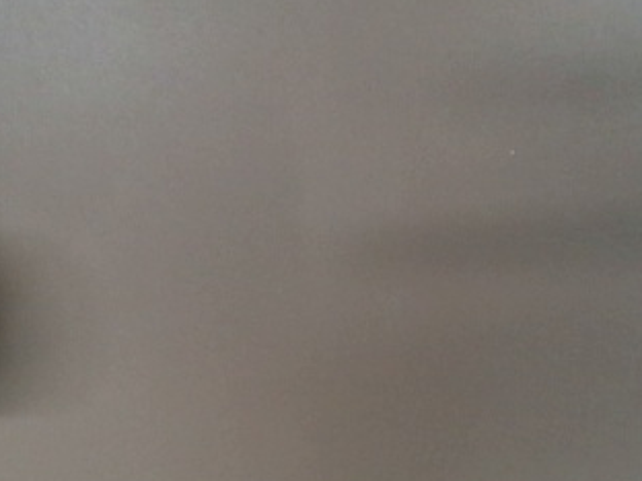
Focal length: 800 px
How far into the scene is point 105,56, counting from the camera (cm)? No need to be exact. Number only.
51
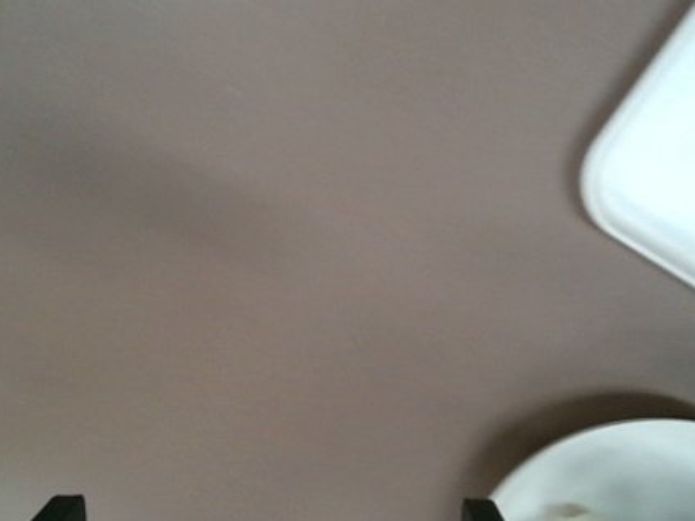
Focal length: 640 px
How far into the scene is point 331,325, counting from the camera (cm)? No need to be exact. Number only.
36
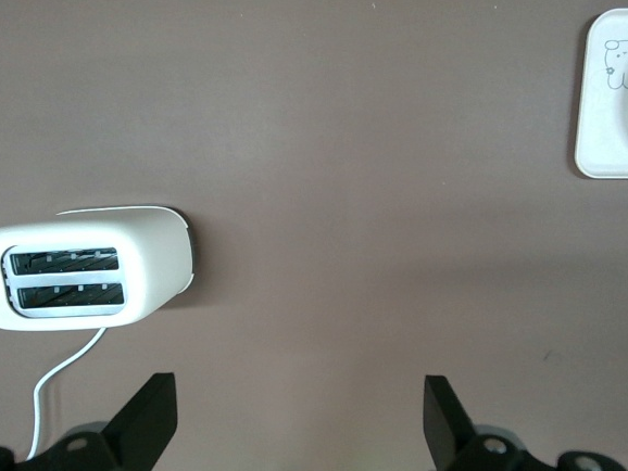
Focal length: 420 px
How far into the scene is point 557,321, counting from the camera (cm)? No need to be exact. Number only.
63
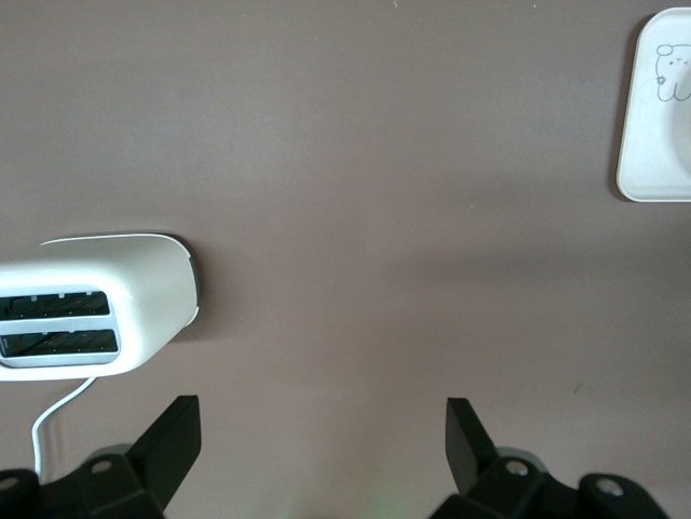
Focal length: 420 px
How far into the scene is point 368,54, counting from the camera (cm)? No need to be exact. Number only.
51
